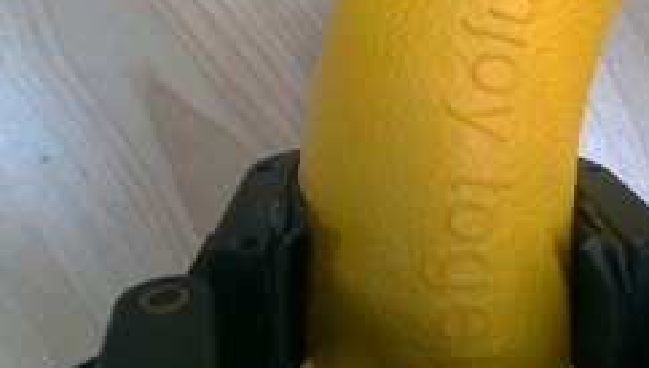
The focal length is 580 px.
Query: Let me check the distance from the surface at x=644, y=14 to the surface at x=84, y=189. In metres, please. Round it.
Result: Estimated: 0.14 m.
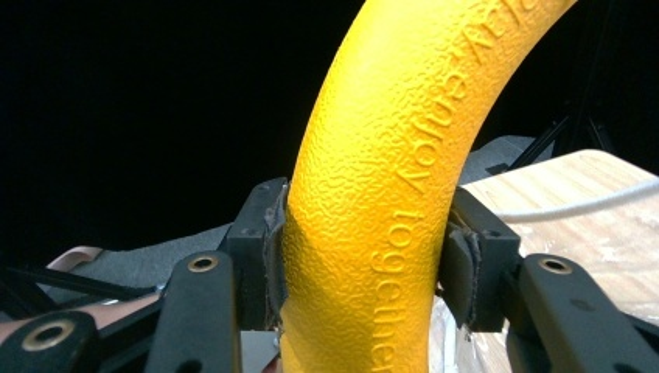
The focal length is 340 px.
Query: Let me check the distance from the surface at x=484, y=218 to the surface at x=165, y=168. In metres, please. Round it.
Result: Estimated: 1.12 m.
